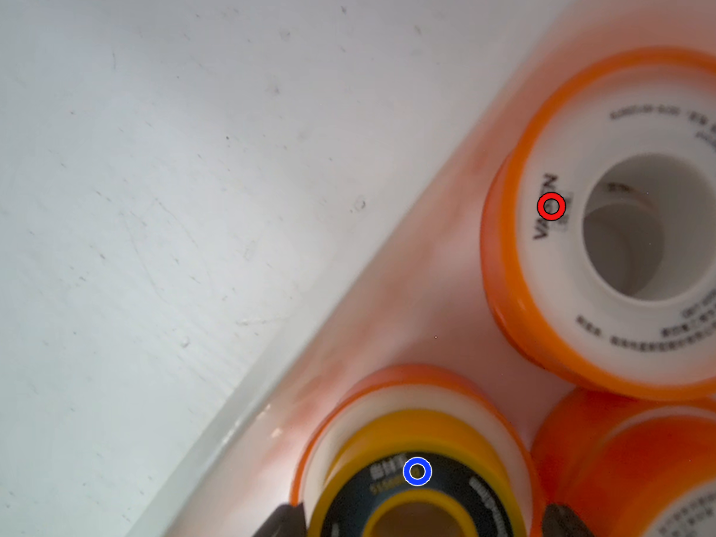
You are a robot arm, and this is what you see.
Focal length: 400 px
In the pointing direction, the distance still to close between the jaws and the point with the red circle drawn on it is 0.9 inches.
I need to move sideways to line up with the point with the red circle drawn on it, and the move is 1.1 inches right.
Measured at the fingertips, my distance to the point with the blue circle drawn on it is 0.9 inches.
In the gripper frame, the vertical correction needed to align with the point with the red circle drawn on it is 2.6 inches up.
